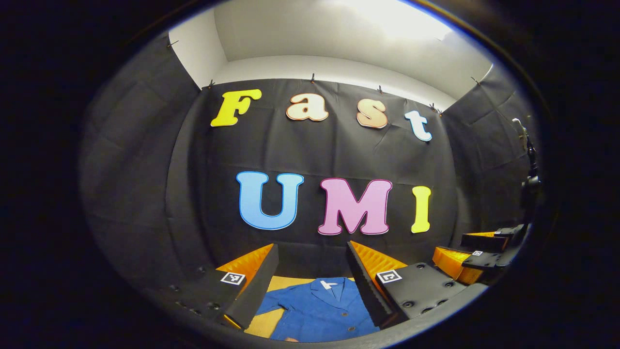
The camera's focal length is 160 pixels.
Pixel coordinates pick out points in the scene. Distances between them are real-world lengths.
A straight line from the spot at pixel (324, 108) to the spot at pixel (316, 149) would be 13 in long.
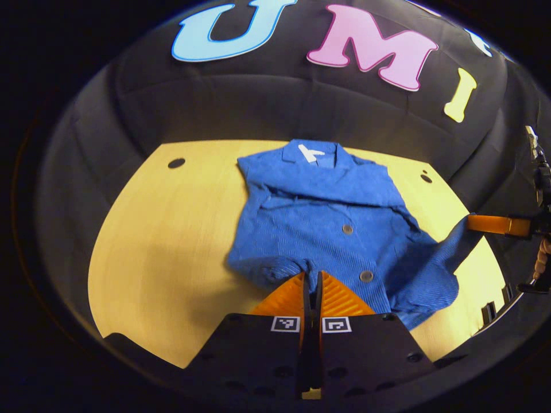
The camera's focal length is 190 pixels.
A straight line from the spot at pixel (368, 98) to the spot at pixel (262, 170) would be 17 in long.
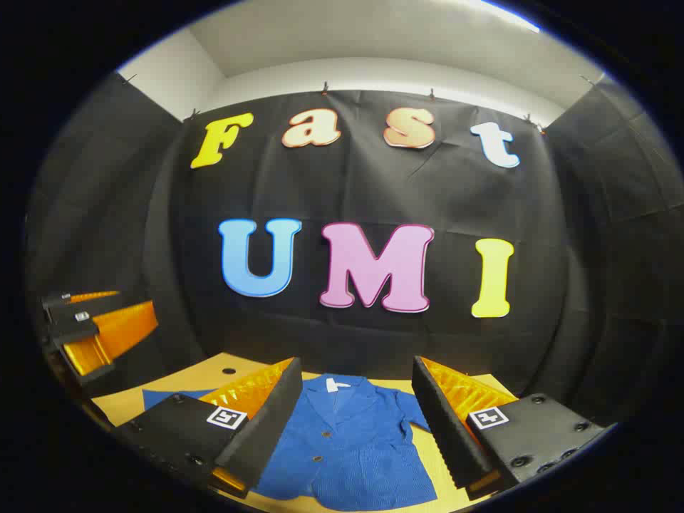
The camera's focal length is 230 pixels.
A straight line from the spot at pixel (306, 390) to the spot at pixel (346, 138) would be 42 in long.
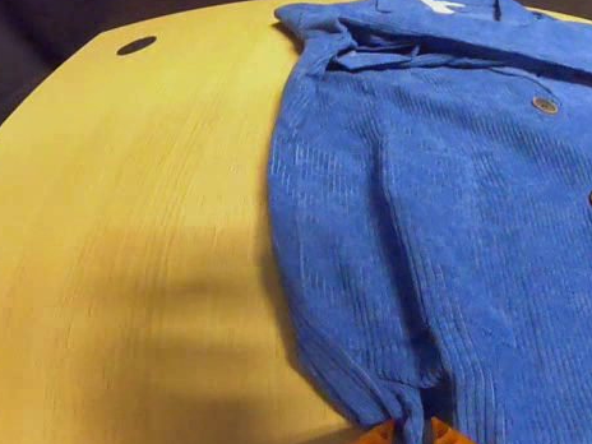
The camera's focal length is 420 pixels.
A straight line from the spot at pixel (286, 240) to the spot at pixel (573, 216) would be 6 in long.
